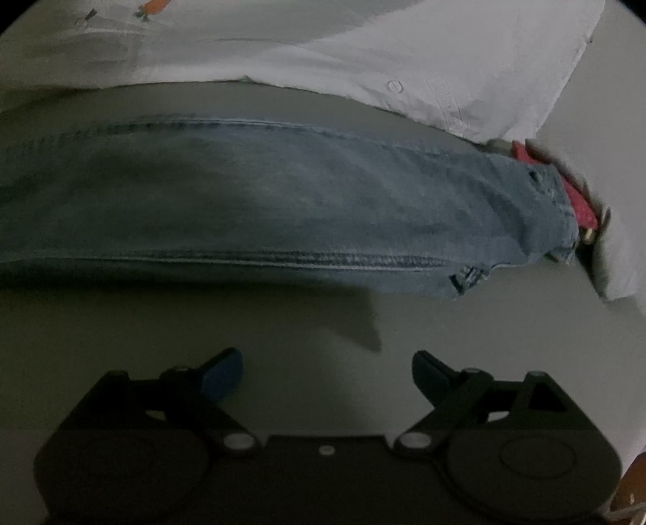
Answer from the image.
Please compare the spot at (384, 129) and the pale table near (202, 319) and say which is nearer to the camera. The pale table near (202, 319).
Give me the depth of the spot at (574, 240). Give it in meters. Approximately 0.292 meters.
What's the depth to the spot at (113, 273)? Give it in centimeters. Approximately 16.3 centimeters.
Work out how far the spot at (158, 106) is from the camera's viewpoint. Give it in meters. Approximately 0.316 meters.
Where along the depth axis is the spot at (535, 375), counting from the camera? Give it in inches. Approximately 3.1 inches.
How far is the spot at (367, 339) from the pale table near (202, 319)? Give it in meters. Approximately 0.104 meters.
